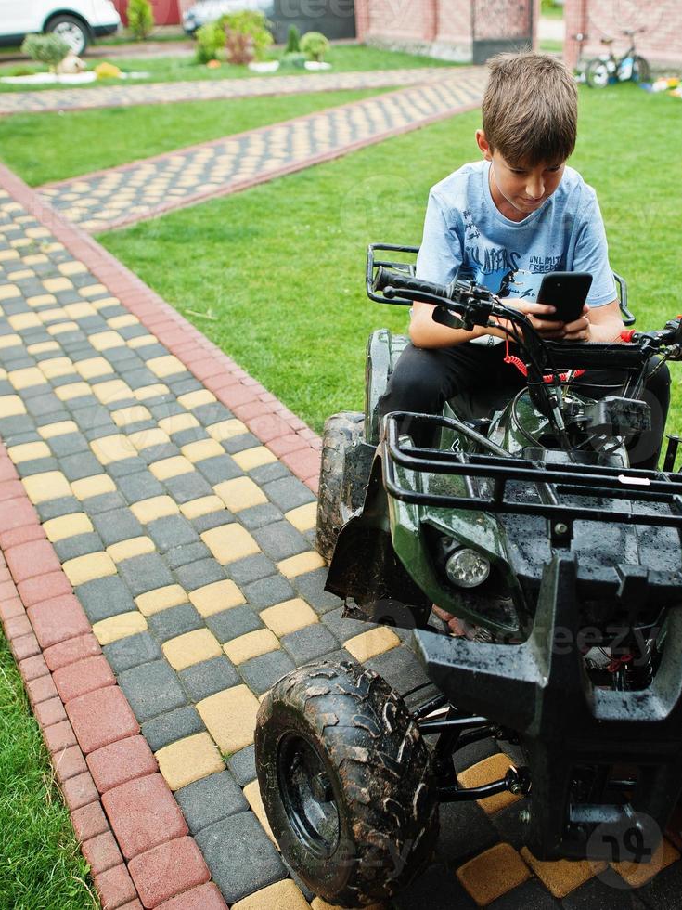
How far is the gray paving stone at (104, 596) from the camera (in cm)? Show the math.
Opposite edges: (81, 603), (128, 589)
Physical size ≈ 20.1 cm
Size in the image = sqrt((128 - 81)^2 + (603 - 589)^2) = 49 px
Focal length ≈ 910 px
Distance = focal length * physical size / size in the image = 910 * 20.1 / 49 = 373.3 cm
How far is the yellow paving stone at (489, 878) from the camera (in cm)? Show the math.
Opposite edges: (465, 890), (521, 856)
Physical size ≈ 18.5 cm
Size in the image = sqrt((521 - 465)^2 + (890 - 856)^2) = 66 px
Distance = focal length * physical size / size in the image = 910 * 18.5 / 66 = 255.1 cm
